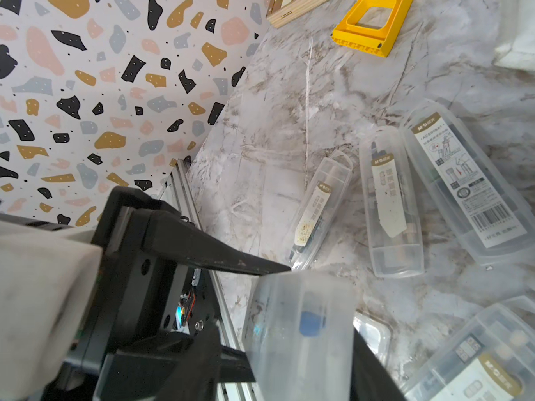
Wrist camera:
In this image, the depth of the white label located at [493, 220] is roughly 0.181 meters.
The overall length of the white label located at [493, 220] works out to 0.109 meters.
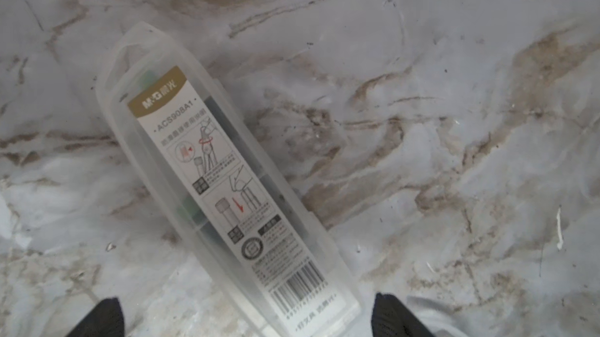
In this image, the depth of the white label is roughly 0.129 meters.
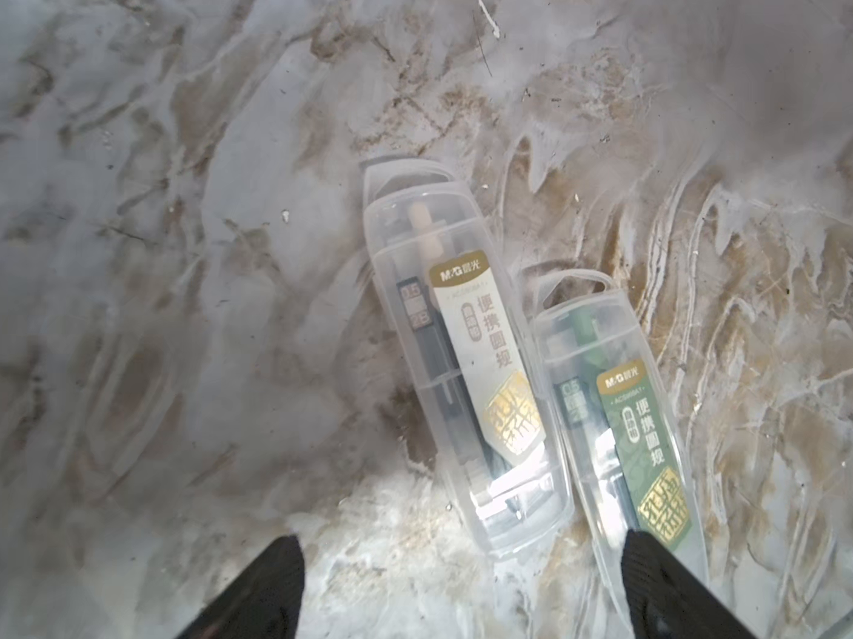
In this image, the depth of the green label located at [625, 384] is roughly 0.158 meters.
